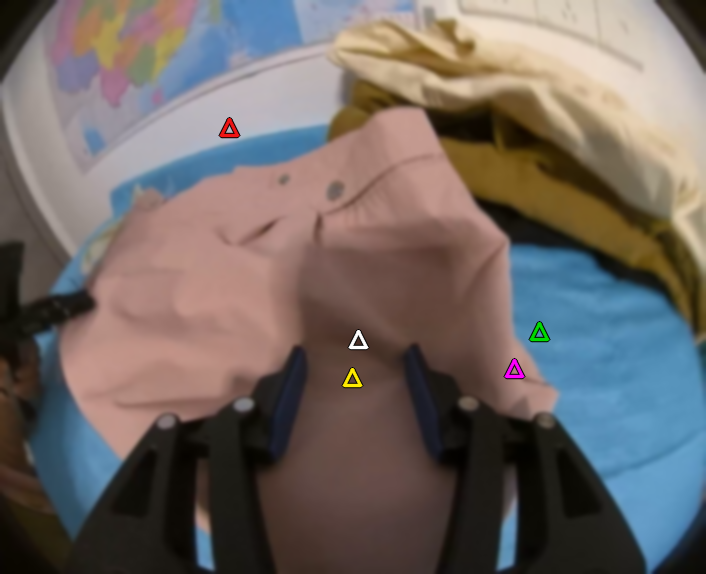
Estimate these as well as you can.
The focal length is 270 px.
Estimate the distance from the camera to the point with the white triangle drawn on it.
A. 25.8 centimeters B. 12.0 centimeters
B
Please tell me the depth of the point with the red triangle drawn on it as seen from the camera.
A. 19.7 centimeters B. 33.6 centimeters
B
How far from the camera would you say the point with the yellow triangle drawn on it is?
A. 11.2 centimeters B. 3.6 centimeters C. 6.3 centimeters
A
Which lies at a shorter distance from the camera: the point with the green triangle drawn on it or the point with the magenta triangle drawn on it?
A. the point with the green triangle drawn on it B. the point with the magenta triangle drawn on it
B
